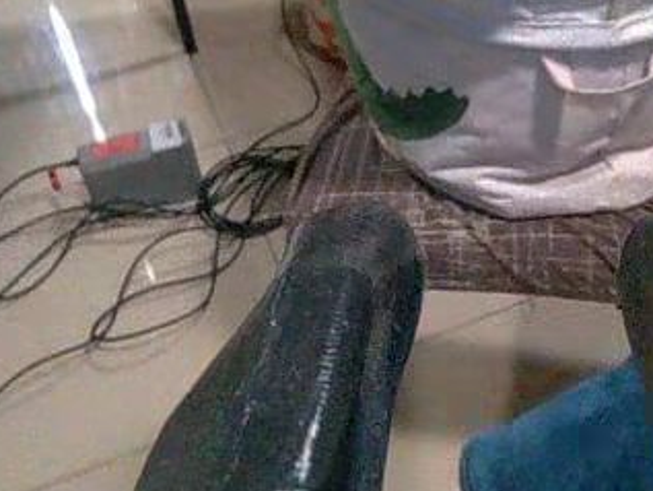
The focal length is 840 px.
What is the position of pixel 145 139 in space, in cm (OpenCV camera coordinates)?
(-23.6, -14.2, 114.2)

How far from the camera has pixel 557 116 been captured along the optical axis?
1.787 ft

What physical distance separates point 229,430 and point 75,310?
3.427 feet

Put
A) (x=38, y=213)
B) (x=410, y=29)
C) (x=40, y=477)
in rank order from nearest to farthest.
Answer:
(x=410, y=29) < (x=40, y=477) < (x=38, y=213)

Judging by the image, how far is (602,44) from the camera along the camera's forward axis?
1.572ft

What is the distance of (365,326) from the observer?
74 mm

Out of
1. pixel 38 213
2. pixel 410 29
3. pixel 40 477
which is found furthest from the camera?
pixel 38 213

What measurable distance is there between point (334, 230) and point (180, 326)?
3.136 ft

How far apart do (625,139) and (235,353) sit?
1.782 feet

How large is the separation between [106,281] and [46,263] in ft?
0.30

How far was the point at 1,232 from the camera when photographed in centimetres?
118.0

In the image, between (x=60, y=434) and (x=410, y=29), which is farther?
(x=60, y=434)

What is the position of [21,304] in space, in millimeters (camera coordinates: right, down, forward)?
(-363, 67, 1087)

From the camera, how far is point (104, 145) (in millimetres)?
1135

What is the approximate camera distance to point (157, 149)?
1124 millimetres

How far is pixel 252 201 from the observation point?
115.6 cm

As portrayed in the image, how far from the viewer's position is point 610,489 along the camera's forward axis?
0.31 m

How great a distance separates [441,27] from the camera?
0.52 metres

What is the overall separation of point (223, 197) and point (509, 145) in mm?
652

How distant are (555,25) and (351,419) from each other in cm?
46.4

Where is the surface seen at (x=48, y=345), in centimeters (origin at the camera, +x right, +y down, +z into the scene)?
(-31.4, 11.1, 103.5)
